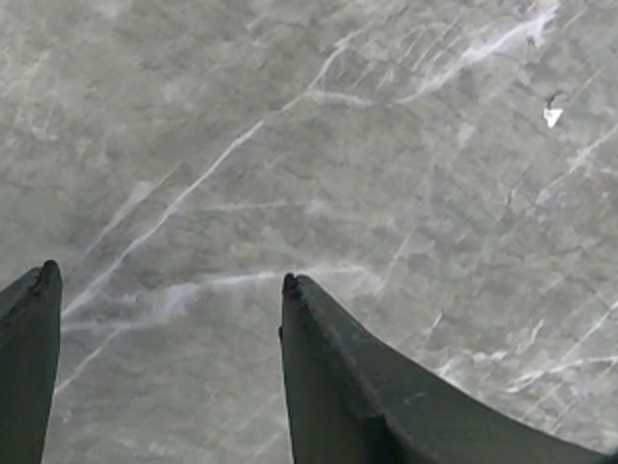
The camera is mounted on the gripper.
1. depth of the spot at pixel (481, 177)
35.0 cm.
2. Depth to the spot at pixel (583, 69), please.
36.4 cm.
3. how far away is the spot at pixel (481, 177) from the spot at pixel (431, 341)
7.5 cm.
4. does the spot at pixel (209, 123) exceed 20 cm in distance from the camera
Yep.
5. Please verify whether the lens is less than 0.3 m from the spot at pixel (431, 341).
Nope.
